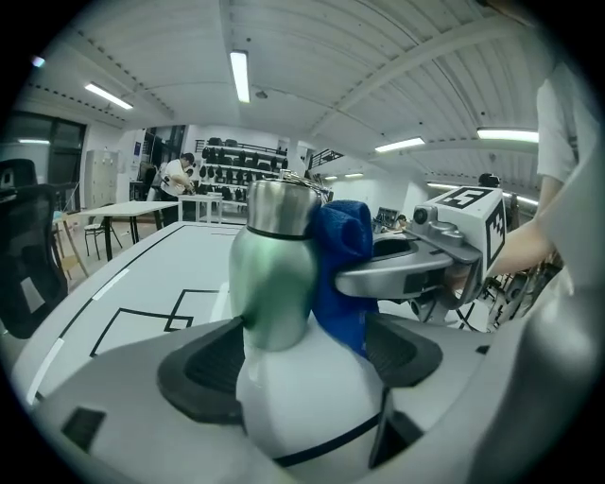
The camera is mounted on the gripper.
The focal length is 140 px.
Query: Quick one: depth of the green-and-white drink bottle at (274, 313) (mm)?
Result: 98 mm
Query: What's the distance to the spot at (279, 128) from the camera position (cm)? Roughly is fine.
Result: 298 cm
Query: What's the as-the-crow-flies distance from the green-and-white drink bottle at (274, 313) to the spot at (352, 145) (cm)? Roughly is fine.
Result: 448 cm
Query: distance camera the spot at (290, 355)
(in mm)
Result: 105 mm
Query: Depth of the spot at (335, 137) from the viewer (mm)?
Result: 3172 mm
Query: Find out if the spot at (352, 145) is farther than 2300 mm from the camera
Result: yes
